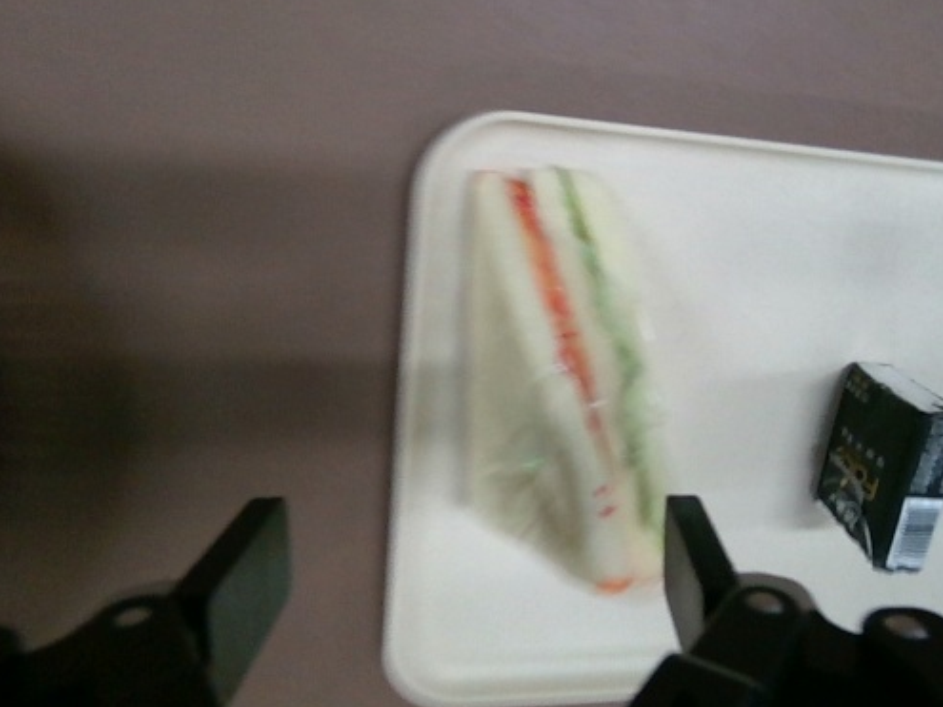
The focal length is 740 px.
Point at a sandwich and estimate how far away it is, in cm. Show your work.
Pixel: (561, 374)
Endpoints: (550, 166), (568, 572)
Apparent size = sqrt((568 - 550)^2 + (572 - 166)^2) = 406 px
Physical size ≈ 14.6 cm
Distance from the camera = focal length * physical size / apparent size = 740 * 14.6 / 406 = 26.6 cm
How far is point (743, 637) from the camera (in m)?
0.101
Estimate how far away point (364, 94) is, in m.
0.270
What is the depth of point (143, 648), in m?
0.098
